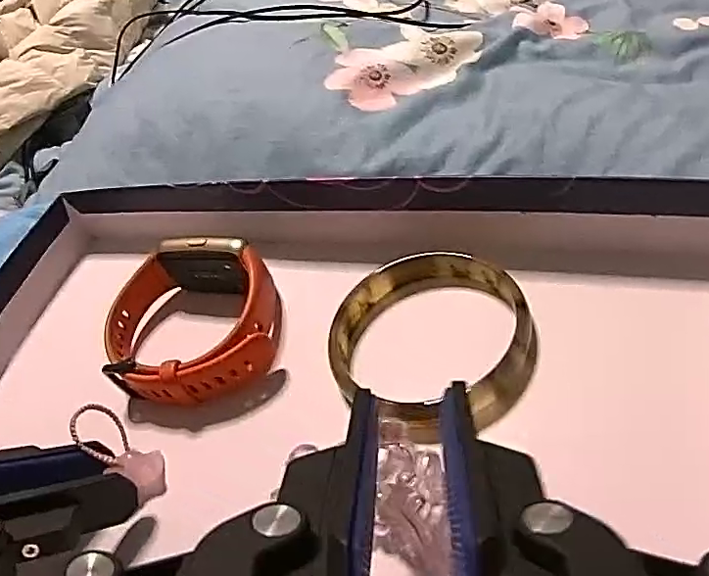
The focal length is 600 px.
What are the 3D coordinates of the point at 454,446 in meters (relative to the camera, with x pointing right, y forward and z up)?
(0.017, 0.099, -0.027)

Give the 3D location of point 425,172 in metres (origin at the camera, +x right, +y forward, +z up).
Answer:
(0.049, 0.407, 0.079)

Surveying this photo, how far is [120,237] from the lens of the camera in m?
0.277

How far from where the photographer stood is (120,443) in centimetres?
19.9

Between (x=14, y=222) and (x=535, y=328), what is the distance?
321 mm

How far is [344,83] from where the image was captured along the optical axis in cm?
46.1

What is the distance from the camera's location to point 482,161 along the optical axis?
39.4 cm

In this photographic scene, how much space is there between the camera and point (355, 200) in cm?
21.0

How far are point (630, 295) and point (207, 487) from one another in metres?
0.144

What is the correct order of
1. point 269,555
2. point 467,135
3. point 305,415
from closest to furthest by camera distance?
point 269,555 → point 305,415 → point 467,135

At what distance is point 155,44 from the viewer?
592 mm

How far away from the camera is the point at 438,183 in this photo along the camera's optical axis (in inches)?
7.64

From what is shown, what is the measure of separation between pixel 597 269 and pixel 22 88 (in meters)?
0.800

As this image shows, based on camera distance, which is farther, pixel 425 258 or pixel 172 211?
pixel 172 211

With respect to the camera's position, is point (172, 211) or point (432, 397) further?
point (172, 211)

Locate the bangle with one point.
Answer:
(499, 356)

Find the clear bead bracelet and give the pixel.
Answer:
(411,478)

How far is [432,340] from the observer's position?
18.7cm

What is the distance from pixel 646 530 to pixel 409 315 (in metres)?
0.101
